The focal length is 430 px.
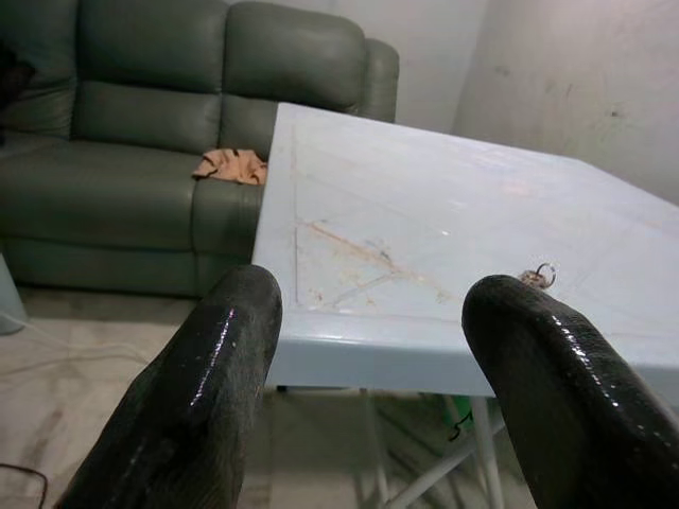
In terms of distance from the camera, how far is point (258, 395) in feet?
0.283

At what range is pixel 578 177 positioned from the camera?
0.850 meters

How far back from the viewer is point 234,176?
1.230 meters

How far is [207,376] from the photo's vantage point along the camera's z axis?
61mm

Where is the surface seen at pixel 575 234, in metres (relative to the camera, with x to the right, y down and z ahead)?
(0.300, -0.025, 0.556)

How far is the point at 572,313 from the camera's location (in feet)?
0.255

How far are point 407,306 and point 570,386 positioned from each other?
26.8 centimetres

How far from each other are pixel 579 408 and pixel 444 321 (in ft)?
0.872

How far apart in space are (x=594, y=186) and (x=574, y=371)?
88.0 centimetres

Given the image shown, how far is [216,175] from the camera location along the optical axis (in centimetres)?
122.5

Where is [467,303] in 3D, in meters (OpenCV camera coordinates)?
(0.030, 0.012, 0.104)

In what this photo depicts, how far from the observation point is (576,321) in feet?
0.244

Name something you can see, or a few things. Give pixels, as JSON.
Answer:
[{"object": "ring", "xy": [542, 276]}]

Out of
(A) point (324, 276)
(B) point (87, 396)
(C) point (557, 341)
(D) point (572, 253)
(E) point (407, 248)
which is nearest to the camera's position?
(C) point (557, 341)

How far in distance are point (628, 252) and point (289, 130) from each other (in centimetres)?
54.1

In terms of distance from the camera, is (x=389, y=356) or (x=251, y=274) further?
(x=389, y=356)

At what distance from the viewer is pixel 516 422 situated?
0.267ft

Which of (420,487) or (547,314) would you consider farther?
(420,487)
